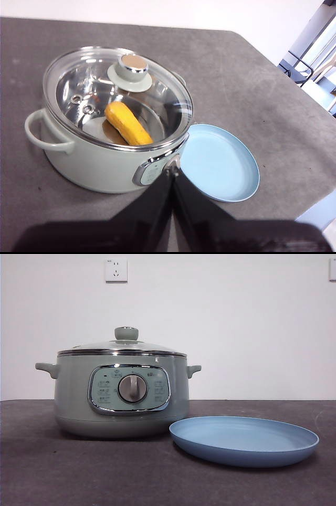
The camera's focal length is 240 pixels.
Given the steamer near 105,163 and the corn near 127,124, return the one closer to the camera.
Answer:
the steamer
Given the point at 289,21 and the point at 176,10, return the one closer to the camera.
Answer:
the point at 176,10
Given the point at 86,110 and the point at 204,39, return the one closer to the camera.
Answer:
the point at 86,110
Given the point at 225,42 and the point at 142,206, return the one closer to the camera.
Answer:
the point at 142,206
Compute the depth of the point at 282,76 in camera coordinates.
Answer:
99.0 centimeters
